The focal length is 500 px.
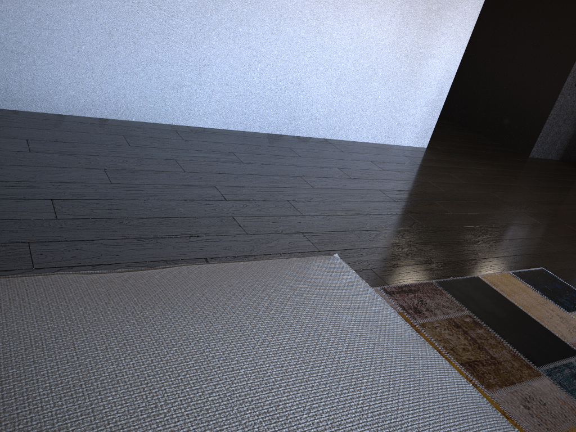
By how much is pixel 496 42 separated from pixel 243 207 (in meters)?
4.36

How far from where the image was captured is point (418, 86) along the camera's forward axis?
12.6 feet

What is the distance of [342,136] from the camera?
373 cm

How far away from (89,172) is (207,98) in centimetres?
112

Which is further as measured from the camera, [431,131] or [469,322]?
[431,131]

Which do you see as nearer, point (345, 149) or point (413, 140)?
point (345, 149)

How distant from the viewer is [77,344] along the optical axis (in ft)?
2.37

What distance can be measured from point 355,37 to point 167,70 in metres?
1.30

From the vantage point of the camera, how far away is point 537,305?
2094 millimetres

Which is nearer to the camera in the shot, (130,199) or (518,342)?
(518,342)

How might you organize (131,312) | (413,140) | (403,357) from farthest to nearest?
(413,140)
(403,357)
(131,312)

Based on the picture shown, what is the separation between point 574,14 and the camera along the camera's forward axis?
4668mm

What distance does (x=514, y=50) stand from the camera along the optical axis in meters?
5.17

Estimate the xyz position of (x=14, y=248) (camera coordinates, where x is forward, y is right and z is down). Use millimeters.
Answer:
(1537, -843, 91)

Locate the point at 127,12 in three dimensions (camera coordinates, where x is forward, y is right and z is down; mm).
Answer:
(2602, -835, -1081)

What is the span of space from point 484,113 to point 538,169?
1.10m

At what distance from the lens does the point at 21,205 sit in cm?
177

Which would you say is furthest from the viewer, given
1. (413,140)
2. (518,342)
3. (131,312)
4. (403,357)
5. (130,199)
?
(413,140)

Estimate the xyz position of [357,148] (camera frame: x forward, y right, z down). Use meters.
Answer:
(3.65, 0.51, -0.52)

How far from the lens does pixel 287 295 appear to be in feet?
3.26

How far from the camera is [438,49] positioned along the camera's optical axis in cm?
377

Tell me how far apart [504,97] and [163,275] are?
5.18 metres

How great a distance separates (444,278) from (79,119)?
80.3 inches
